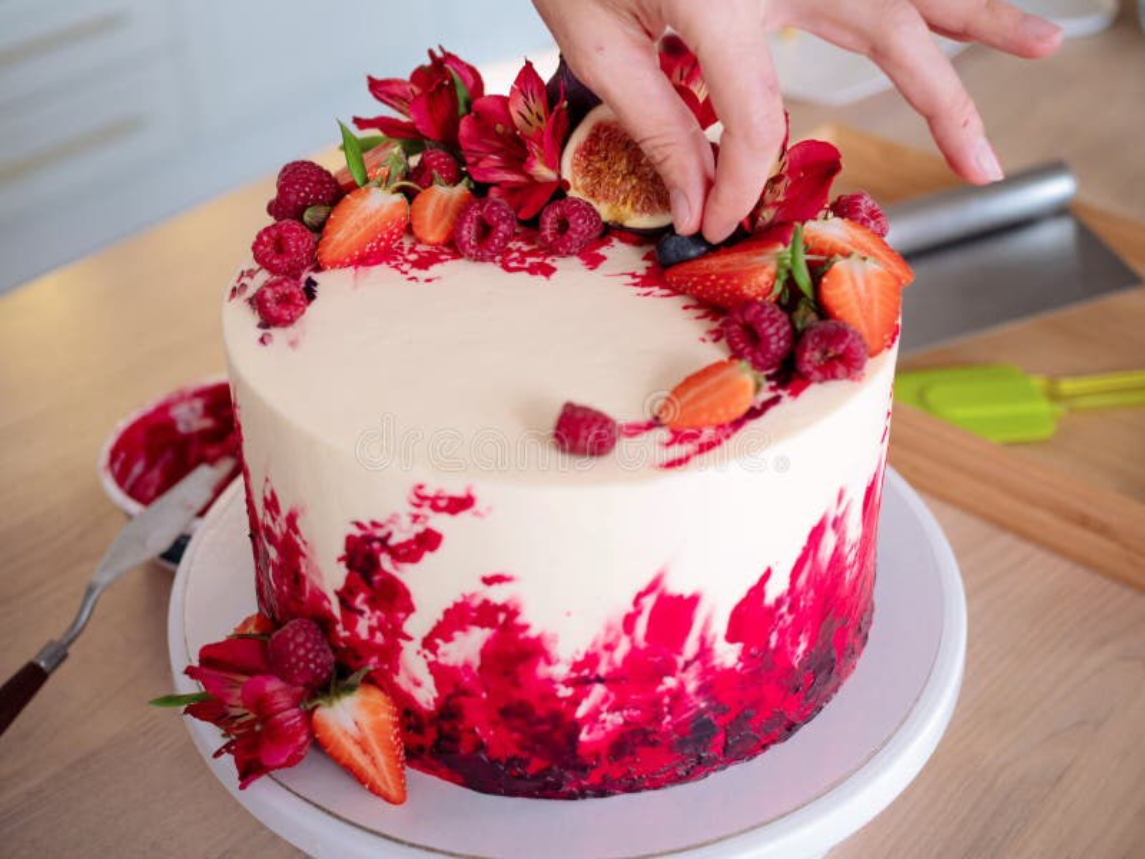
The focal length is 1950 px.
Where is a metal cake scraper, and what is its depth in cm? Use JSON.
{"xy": [999, 255], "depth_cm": 89.1}
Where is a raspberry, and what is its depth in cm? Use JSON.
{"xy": [302, 191], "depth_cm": 62.1}
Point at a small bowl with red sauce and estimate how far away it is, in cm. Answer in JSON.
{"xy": [169, 448], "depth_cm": 74.2}
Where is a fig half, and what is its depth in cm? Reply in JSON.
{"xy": [614, 173], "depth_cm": 61.8}
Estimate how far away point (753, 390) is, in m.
0.538
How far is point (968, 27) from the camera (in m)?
0.637
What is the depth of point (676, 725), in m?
0.563
